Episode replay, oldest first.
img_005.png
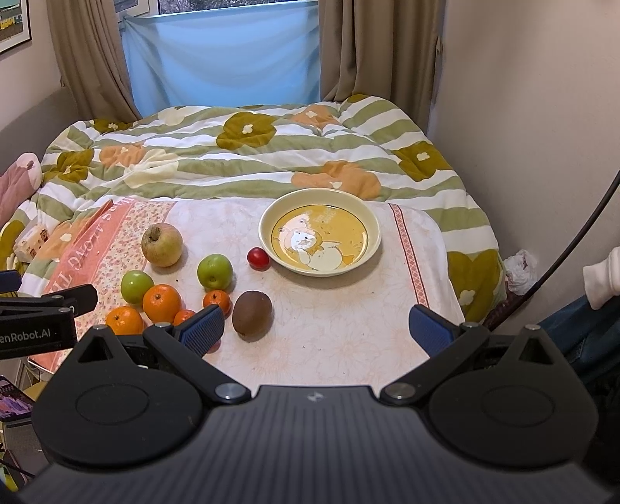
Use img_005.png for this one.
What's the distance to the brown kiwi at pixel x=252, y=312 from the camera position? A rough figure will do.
0.36 metres
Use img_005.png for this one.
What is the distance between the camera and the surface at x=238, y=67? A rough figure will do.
1.37 metres
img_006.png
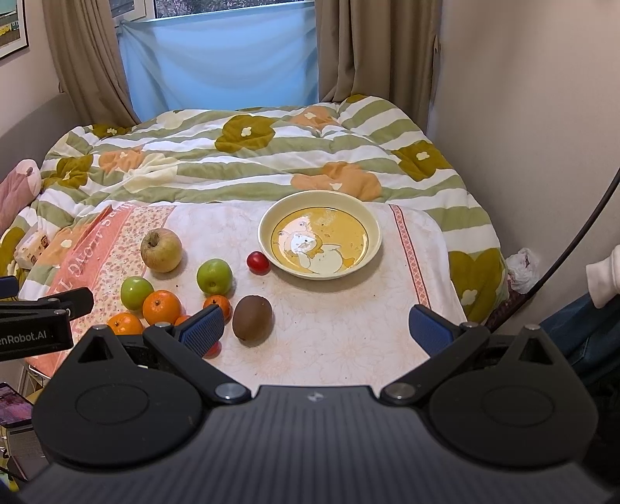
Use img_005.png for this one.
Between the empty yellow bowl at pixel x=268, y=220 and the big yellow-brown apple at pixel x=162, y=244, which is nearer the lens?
the big yellow-brown apple
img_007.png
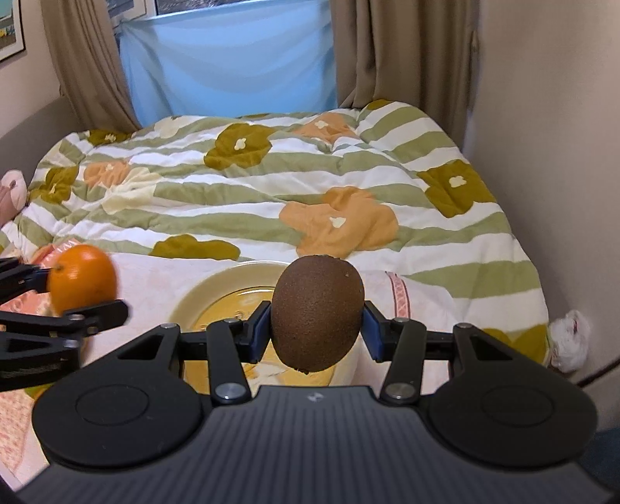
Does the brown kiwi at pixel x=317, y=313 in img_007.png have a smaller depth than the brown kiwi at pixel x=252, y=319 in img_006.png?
yes
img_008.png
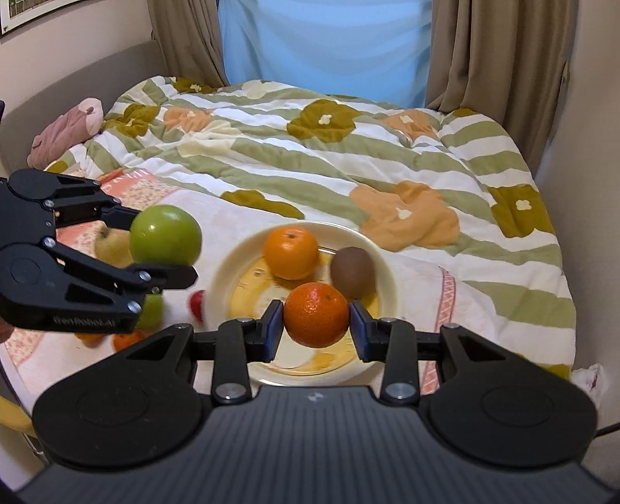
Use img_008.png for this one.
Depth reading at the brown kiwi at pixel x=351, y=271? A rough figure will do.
0.29 metres
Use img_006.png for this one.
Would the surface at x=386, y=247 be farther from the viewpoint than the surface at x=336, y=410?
yes
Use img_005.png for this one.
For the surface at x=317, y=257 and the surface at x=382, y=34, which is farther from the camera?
the surface at x=382, y=34
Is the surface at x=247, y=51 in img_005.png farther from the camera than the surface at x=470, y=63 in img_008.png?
yes
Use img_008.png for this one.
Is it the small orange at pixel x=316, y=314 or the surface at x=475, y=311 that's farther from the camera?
the surface at x=475, y=311
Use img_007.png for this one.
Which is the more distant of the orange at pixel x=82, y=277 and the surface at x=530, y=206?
the surface at x=530, y=206
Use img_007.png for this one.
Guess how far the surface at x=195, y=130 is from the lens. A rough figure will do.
1.04 metres
